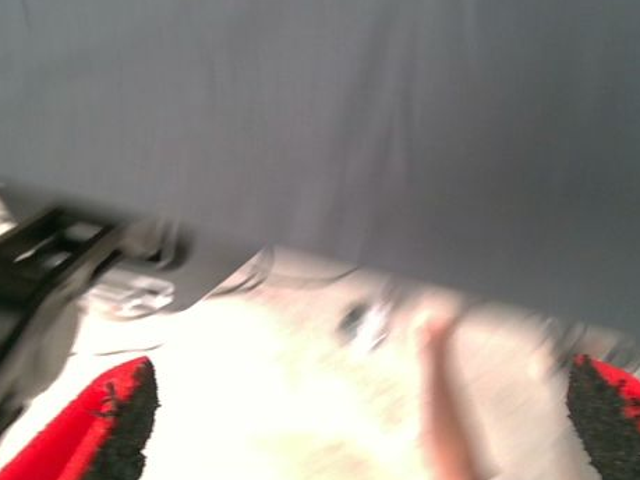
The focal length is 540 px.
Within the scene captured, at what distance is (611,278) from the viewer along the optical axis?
27.1 centimetres

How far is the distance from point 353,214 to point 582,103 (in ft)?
0.361

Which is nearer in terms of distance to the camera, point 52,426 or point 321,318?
point 52,426

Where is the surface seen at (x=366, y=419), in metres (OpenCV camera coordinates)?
(0.140, 0.547, 1.630)

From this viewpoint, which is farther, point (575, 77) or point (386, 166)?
point (386, 166)

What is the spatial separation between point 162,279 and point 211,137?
81.3 cm

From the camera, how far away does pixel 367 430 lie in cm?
166.0

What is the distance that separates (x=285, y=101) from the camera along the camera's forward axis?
0.233 m

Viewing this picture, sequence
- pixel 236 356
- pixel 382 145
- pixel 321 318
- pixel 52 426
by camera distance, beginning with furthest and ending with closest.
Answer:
pixel 236 356, pixel 321 318, pixel 382 145, pixel 52 426

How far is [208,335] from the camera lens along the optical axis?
148.1 centimetres

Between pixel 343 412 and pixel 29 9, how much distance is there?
60.71 inches

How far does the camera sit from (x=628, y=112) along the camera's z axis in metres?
0.224

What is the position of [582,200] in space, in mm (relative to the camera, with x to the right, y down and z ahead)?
(121, -18, 249)

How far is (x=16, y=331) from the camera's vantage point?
52.0 cm

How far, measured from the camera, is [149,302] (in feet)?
3.426

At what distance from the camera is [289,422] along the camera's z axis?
1.659 meters

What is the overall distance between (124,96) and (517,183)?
0.181 metres

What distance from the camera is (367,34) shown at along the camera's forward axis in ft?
0.707

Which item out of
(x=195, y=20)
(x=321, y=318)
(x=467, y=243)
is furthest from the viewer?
(x=321, y=318)

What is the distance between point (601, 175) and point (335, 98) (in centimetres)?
12.4

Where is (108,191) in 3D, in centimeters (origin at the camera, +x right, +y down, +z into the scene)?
(-10.4, -2.4, 26.4)

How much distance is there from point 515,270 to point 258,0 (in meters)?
0.176
